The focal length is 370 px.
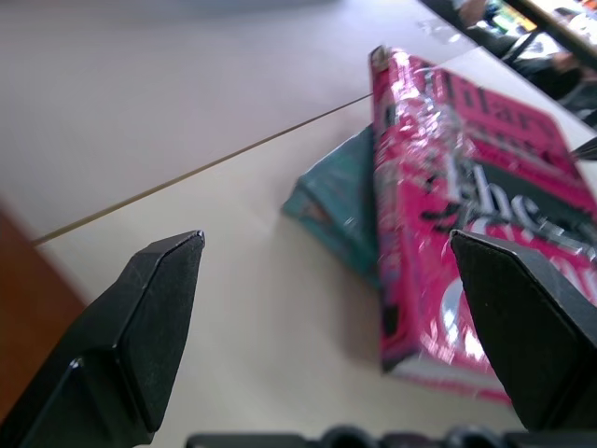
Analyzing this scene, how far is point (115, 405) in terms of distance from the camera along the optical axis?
61mm

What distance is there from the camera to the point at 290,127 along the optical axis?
27.2 cm

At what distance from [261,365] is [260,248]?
0.201ft

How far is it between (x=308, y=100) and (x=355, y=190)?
0.399 feet

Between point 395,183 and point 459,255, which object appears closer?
point 459,255

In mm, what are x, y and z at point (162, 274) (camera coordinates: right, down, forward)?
(-27, 10, 74)

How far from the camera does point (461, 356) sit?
0.477ft

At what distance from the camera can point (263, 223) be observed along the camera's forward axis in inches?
8.15

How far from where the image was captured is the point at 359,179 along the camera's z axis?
227mm

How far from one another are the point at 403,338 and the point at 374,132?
14.1cm

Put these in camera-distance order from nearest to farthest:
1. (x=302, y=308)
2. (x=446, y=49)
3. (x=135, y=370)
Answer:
1. (x=135, y=370)
2. (x=302, y=308)
3. (x=446, y=49)

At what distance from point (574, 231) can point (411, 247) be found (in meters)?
0.128

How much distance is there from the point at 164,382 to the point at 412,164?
174mm

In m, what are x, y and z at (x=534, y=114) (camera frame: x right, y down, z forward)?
(0.195, -0.092, 0.301)

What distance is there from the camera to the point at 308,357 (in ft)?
0.552

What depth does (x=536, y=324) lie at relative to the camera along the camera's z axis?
67 millimetres

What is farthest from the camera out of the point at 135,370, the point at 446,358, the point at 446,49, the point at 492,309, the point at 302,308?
the point at 446,49

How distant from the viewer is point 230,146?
236mm

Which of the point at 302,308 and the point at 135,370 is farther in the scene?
the point at 302,308

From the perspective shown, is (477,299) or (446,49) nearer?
(477,299)

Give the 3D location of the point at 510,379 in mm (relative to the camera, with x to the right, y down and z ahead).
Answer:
(44, 32, 75)

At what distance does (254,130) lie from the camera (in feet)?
0.835
